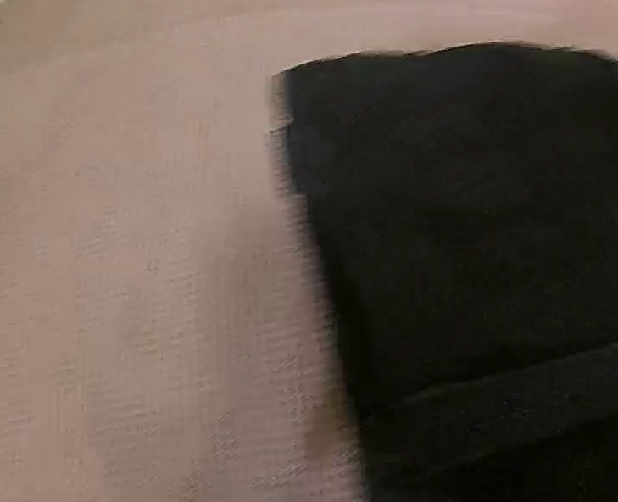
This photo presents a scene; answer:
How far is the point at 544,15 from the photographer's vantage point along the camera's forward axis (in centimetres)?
28.2

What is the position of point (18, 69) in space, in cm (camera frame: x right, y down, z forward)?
(-18.0, -12.2, 27.4)

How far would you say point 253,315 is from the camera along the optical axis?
17.7 cm

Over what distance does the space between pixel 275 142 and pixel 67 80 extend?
0.14 meters

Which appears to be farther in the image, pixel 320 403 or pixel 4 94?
pixel 4 94

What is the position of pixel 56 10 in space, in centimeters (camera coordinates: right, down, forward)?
(-17.9, -17.9, 31.0)

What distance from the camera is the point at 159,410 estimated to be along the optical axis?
16.1cm

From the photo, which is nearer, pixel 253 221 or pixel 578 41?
pixel 253 221

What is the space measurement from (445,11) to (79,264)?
235mm

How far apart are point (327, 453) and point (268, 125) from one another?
0.461 ft

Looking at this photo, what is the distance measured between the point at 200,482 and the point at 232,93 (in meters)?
0.17

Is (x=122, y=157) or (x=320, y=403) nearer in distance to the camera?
(x=320, y=403)

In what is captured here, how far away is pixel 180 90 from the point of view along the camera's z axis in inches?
9.58

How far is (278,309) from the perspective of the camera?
0.584 ft

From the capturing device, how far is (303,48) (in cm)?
25.6

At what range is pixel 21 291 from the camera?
0.619 feet

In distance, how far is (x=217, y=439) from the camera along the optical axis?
0.510 ft
